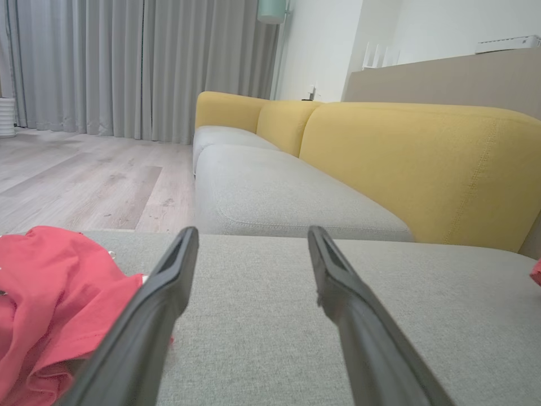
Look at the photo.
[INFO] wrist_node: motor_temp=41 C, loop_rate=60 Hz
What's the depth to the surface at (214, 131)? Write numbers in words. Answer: Two hundred twenty centimetres
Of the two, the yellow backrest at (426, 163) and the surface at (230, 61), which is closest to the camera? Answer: The yellow backrest at (426, 163)
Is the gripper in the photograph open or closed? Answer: The gripper is open.
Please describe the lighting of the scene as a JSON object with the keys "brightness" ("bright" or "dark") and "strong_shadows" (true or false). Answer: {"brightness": "bright", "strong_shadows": false}
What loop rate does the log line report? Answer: The log line reports a loop rate of 60 Hz.
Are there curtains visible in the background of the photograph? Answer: Yes, grey curtains are visible in the background.
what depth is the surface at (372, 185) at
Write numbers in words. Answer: One hundred two centimetres
